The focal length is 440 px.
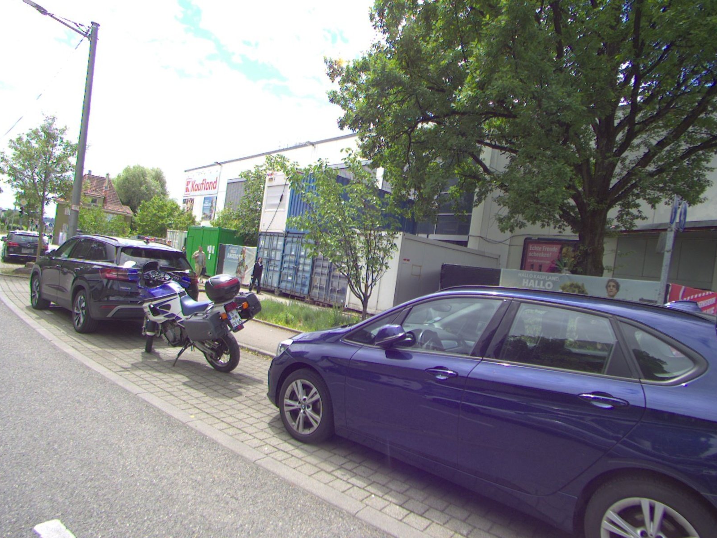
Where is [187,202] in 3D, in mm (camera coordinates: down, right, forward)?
(-7924, -21163, 55062)

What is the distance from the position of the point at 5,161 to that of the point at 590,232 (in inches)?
816

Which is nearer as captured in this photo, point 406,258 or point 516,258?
point 406,258

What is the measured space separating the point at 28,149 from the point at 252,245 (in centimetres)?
1259

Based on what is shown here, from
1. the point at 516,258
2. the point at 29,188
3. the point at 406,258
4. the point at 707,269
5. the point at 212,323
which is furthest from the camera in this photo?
the point at 516,258

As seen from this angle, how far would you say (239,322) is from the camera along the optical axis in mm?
5749

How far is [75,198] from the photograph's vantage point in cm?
1560

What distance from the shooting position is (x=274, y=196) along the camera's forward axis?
70.1ft

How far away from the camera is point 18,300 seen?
33.6 ft

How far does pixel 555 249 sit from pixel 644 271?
423 cm

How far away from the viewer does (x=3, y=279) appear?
570 inches

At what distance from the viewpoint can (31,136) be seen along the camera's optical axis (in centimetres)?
1675

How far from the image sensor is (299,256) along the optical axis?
62.7 ft

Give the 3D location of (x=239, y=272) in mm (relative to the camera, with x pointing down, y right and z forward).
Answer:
(203, -6225, 23087)

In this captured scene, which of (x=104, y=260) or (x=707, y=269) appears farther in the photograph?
(x=707, y=269)

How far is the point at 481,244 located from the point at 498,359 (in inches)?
834

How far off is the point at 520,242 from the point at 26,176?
23167 mm

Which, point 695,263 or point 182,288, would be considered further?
point 695,263

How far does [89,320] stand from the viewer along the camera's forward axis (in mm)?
7225

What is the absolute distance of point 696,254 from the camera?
61.4ft

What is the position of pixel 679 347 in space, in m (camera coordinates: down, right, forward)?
(0.42, 1.80, 2.48)

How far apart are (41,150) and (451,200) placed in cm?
1763

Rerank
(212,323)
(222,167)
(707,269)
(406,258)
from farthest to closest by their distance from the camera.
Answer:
(222,167) > (707,269) > (406,258) > (212,323)
